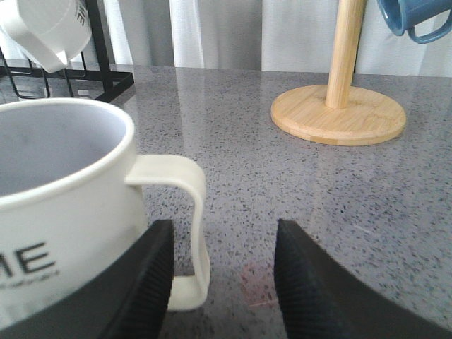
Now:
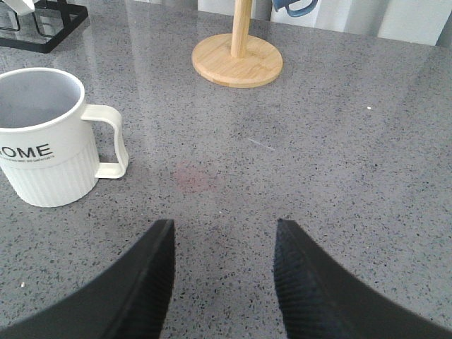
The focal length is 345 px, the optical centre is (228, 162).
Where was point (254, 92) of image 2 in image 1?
[379, 150]
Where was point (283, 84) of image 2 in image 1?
[418, 137]
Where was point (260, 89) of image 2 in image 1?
[386, 145]
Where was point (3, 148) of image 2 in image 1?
out of view
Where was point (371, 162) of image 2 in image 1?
out of view
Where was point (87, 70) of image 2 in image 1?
hidden
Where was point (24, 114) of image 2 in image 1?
[16, 188]
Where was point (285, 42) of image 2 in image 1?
[390, 92]
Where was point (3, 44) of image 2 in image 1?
hidden
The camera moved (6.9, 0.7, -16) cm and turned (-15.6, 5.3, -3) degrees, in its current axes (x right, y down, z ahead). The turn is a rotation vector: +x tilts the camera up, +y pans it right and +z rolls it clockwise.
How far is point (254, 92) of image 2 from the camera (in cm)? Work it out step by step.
Match in image 1: (379, 150)
Lens distortion: small
Corrected for the turn = (379, 150) rotated by (15.6, -5.3, 3) degrees = (351, 62)
Parallax in x = 351 - 254 = 97 px
Pixels from centre = 351 - 228 = 123 px
Depth = (focal length * move right - pixels from centre * move ahead) / parallax = (345 * 6.9 - 123 * (-16)) / 97 = (2380.5 - (-1968)) / 97 = 4348.5 / 97 = 44.8 cm
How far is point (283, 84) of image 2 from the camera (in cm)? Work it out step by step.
Match in image 1: (418, 137)
Lens distortion: small
Corrected for the turn = (418, 137) rotated by (15.6, -5.3, 3) degrees = (391, 51)
Parallax in x = 391 - 283 = 108 px
Pixels from centre = 391 - 228 = 163 px
Depth = (focal length * move right - pixels from centre * move ahead) / parallax = (345 * 6.9 - 163 * (-16)) / 108 = (2380.5 - (-2608)) / 108 = 4988.5 / 108 = 46.2 cm
